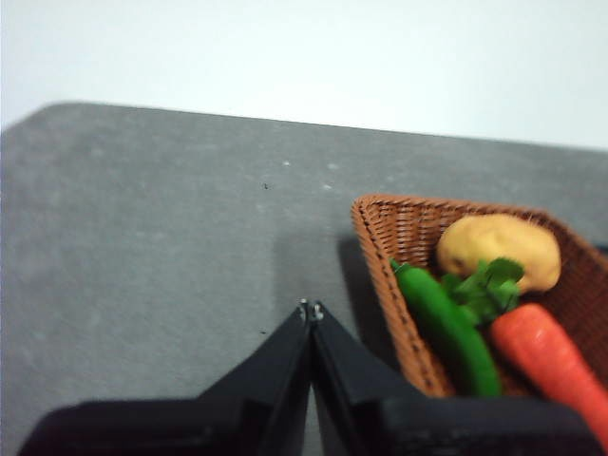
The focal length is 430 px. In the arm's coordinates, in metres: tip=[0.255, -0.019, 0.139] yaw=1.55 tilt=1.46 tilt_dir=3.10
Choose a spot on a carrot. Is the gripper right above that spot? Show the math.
Carrot: at (551, 356)
Going straight down, the gripper lands: below the picture
Gap right in the picture ≈ 0.161 m
Gap up in the picture ≈ 0.094 m
Picture right, in the arm's axes = (cos(yaw), sin(yaw)) = (cos(1.55), sin(1.55)) = (0.021, 1.000)
Picture up, in the arm's axes = (-sin(yaw), cos(yaw)) = (-1.000, 0.021)
Move = gap right × picture right + gap up × picture up = 0.161 × (0.021, 1.000) + 0.094 × (-1.000, 0.021) = (-0.091, 0.163) m
Target = tip + move = (0.255, -0.019) + (-0.091, 0.163) = (0.164, 0.144) m
Distance to move = √((-0.091)² + 0.163²) = 0.187 m
Lined up (within 0.02 m)? 0.187 ≥ 0.02, so no
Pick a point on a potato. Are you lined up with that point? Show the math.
Potato: at (499, 249)
Going straight down, the gripper lands: below the picture
Gap right in the picture ≈ 0.153 m
Gap up in the picture ≈ 0.180 m
Picture right, in the arm's axes = (cos(yaw), sin(yaw)) = (cos(1.55), sin(1.55)) = (0.021, 1.000)
Picture up, in the arm's axes = (-sin(yaw), cos(yaw)) = (-1.000, 0.021)
Move = gap right × picture right + gap up × picture up = 0.153 × (0.021, 1.000) + 0.180 × (-1.000, 0.021) = (-0.177, 0.157) m
Target = tip + move = (0.255, -0.019) + (-0.177, 0.157) = (0.078, 0.138) m
Distance to move = √((-0.177)² + 0.157²) = 0.237 m
Lined up (within 0.02 m)? 0.237 ≥ 0.02, so no
